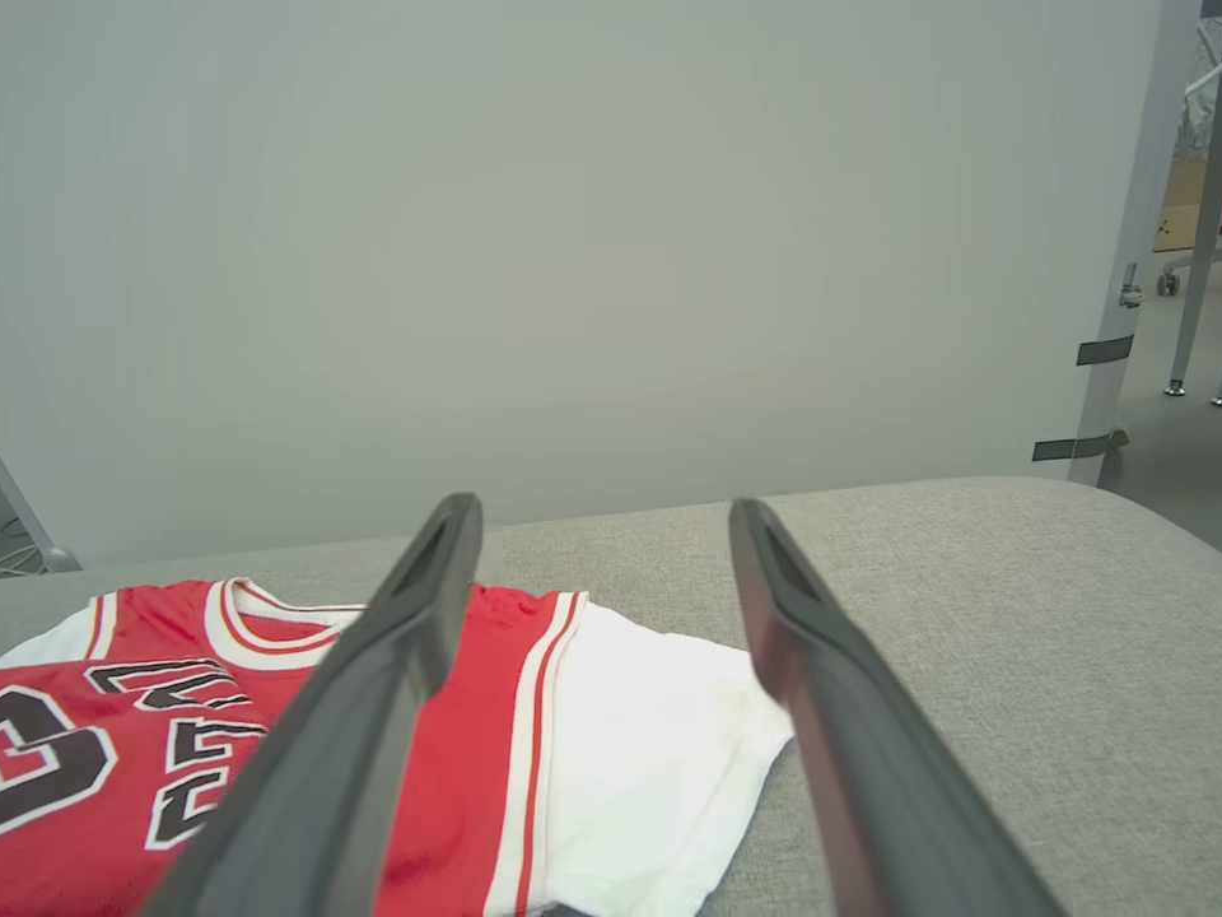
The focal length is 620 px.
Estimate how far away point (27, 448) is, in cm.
72.0
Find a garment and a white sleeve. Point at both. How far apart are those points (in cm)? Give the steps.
Garment: at (43, 778), depth ≈ 19.0 cm
White sleeve: at (671, 727), depth ≈ 25.4 cm
Offset in the image plane ≈ 20.8 cm
Depth offset = 25.4 − 19.0 = 6.4 cm
Total distance = √(offset in the image plane² + depth offset²) = √(20.8² + 6.4²) = 21.8 cm
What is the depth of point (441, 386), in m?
0.62
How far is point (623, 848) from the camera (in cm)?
21.3
